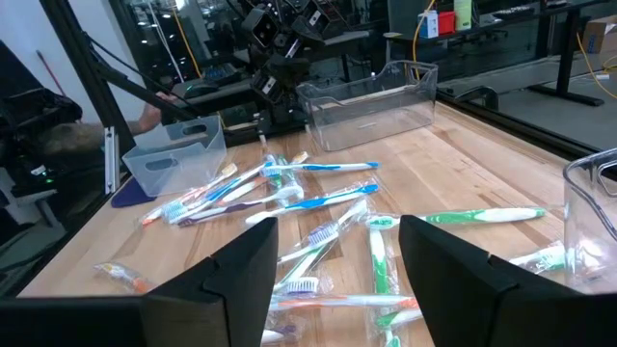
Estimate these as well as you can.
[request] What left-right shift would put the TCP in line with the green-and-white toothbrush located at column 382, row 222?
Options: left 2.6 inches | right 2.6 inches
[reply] right 2.6 inches
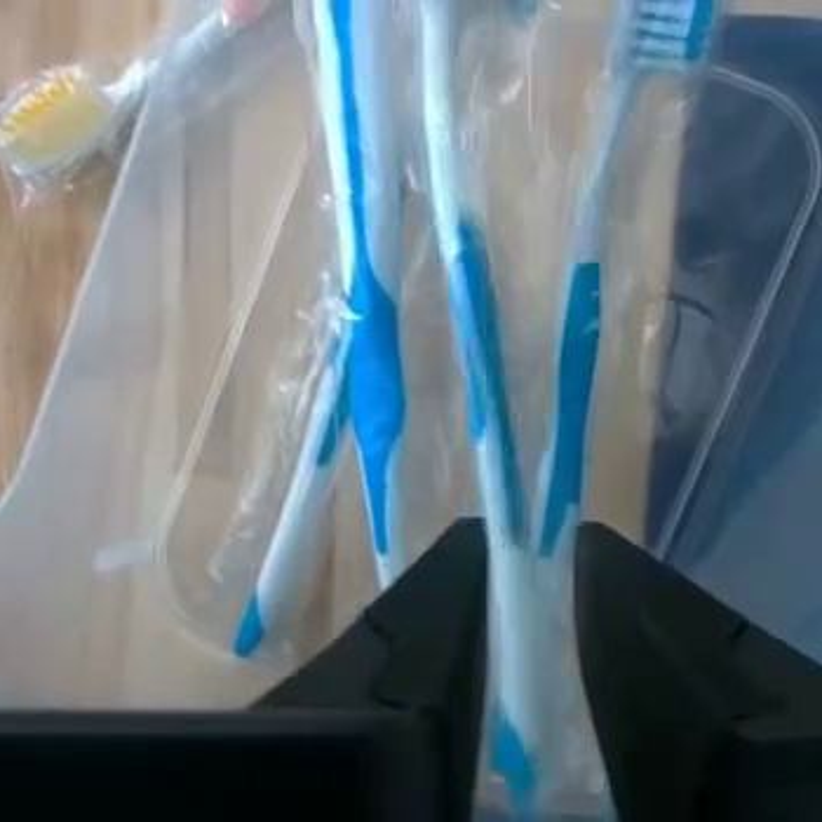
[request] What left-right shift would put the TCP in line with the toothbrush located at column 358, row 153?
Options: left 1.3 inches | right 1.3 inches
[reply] left 1.3 inches
